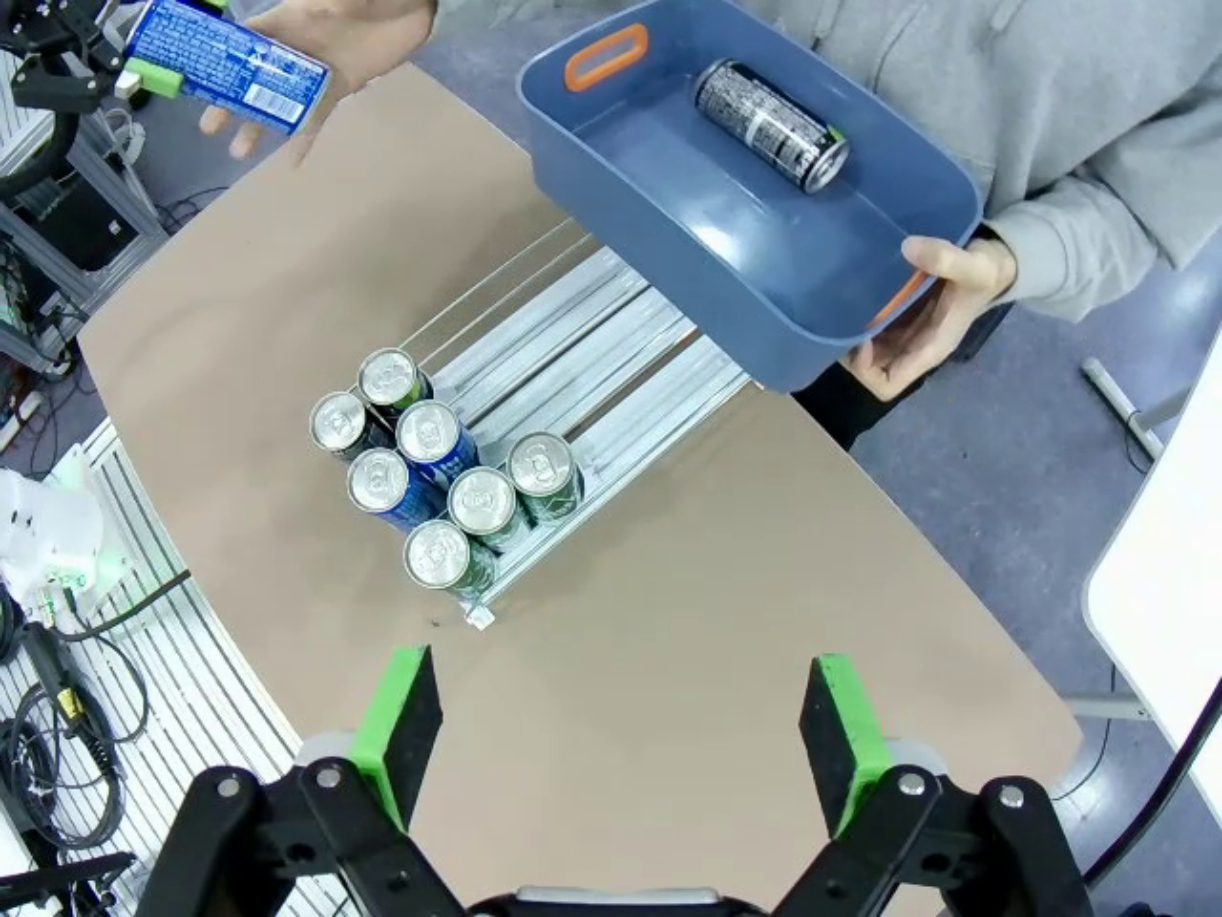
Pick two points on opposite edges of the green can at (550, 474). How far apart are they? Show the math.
Real size: about 4.7 cm
Edges: (518, 490), (575, 462)
Size in pixels = sqrt((575 - 518)^2 + (490 - 462)^2) = 64 px
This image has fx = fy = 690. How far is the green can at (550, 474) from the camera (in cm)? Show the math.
Distance = focal length * real size / size in pixels = 690 * 4.7 / 64 = 50.7 cm
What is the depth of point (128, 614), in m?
0.73
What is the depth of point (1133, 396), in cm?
165.1
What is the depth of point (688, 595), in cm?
63.2
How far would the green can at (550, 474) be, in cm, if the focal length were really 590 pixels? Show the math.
Distance = focal length * real size / size in pixels = 590 * 4.7 / 64 = 43.3 cm
